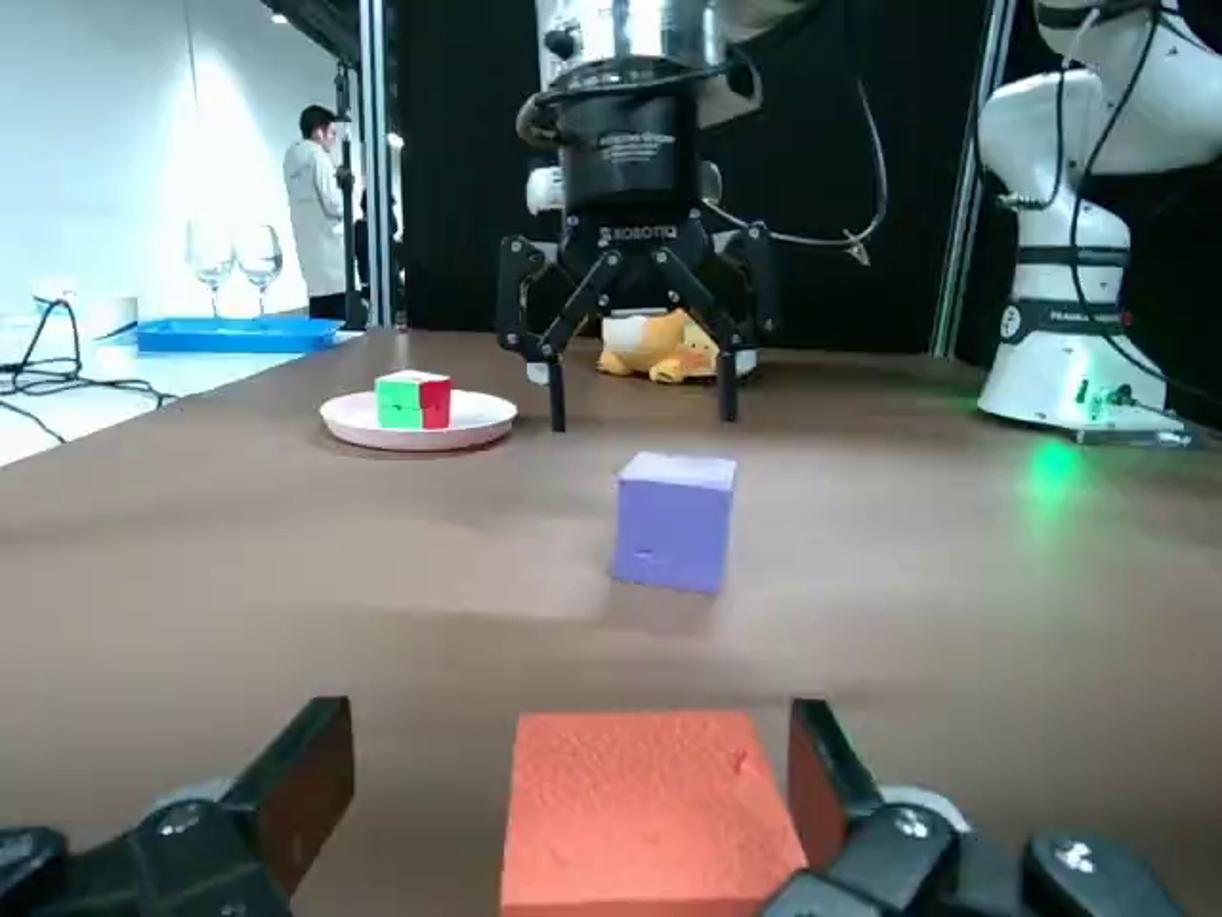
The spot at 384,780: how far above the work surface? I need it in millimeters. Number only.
0
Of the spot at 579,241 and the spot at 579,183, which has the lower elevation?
spot at 579,241
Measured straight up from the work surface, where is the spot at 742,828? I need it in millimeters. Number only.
63
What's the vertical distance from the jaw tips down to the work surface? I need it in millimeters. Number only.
85
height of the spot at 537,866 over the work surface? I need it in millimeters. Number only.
63
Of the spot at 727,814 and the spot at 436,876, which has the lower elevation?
spot at 436,876
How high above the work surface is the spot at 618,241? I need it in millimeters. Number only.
184
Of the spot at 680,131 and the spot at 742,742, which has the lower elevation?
spot at 742,742
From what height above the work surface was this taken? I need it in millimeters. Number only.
178
